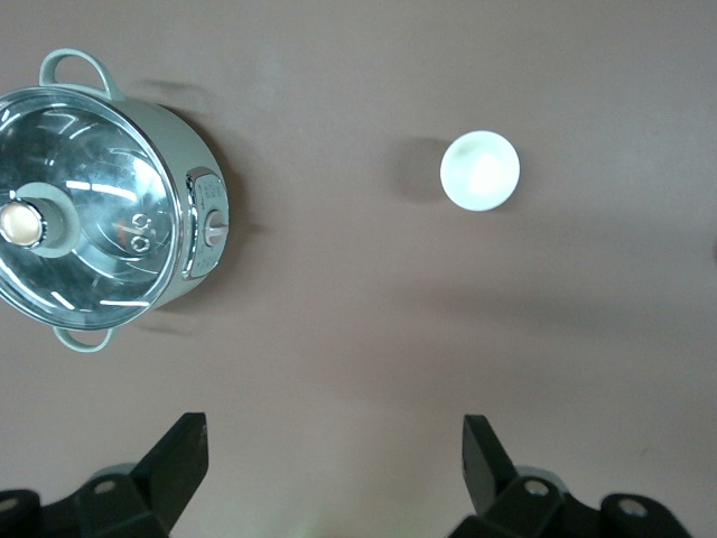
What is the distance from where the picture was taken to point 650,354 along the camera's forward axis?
0.546 m

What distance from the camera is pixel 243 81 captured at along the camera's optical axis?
1.679ft

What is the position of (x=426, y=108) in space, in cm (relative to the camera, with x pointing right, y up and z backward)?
(7.4, 19.2, -50.1)

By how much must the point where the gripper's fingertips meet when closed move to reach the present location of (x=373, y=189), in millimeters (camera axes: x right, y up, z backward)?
(24, 164, -365)

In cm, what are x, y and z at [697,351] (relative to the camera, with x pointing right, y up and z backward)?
(42.1, -9.7, -54.0)

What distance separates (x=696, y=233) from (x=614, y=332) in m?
0.147

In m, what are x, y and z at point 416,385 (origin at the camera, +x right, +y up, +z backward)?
(0.073, -0.150, -0.587)

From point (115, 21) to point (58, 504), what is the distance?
578mm

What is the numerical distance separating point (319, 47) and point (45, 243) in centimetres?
34.9

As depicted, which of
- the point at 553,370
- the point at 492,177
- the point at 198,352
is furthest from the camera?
the point at 198,352

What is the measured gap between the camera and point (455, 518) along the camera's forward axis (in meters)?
0.634

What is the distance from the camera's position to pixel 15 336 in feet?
2.070

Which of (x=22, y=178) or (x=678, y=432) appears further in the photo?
(x=678, y=432)

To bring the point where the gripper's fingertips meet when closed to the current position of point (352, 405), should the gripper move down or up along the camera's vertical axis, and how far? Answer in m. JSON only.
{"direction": "down", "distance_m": 0.120}

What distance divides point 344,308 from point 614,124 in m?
0.384

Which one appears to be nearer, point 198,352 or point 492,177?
point 492,177

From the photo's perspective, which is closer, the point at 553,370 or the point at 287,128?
the point at 287,128

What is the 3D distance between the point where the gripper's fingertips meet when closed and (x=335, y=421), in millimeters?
473

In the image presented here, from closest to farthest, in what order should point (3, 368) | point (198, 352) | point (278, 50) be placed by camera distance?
point (278, 50), point (198, 352), point (3, 368)

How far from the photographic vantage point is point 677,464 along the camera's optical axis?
0.580 meters

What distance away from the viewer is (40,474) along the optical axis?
27.14 inches

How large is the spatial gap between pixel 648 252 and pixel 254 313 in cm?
49.8

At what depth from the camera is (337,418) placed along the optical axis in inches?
24.09

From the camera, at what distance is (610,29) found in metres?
0.463

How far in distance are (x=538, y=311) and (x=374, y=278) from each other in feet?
0.691

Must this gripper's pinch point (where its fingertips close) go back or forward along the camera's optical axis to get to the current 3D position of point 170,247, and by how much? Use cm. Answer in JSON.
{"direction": "forward", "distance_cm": 27.4}

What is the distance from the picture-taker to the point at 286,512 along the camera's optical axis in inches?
26.03
